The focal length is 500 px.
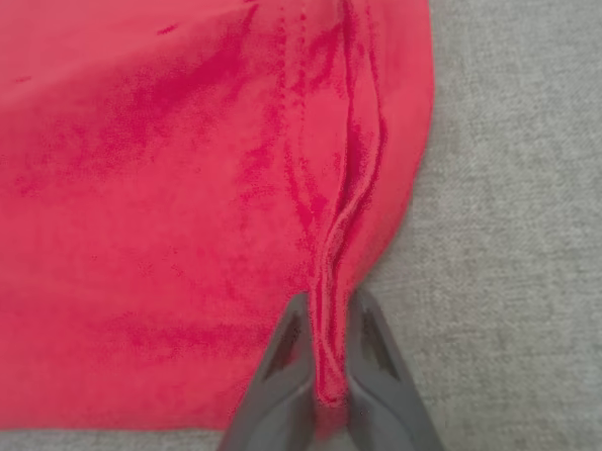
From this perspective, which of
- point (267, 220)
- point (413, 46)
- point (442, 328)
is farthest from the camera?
point (413, 46)

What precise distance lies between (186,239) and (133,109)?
45 mm

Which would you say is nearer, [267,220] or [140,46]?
[267,220]

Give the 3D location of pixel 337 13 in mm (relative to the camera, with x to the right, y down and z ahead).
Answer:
(11, -59, 147)

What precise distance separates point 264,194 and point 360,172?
0.023 m

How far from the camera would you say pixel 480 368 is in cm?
8.8

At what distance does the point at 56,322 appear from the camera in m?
0.116

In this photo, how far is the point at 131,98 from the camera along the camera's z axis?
0.474 feet

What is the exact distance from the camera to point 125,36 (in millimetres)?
173

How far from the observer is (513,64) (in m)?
0.132

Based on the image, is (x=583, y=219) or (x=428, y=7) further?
(x=428, y=7)

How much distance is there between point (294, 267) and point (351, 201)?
20 mm

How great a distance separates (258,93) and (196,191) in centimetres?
3.2

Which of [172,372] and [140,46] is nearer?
[172,372]

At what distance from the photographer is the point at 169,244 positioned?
0.121m

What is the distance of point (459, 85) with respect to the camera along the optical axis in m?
0.132

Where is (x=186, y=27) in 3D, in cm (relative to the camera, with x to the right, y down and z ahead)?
(-3.1, -5.4, 14.7)

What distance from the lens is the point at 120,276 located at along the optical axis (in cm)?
11.9

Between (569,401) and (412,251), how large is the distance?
0.043m

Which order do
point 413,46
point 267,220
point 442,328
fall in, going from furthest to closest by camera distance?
point 413,46 → point 267,220 → point 442,328

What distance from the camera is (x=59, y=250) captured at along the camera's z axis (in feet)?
0.419

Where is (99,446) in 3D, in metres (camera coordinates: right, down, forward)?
(-0.041, 0.045, 0.099)
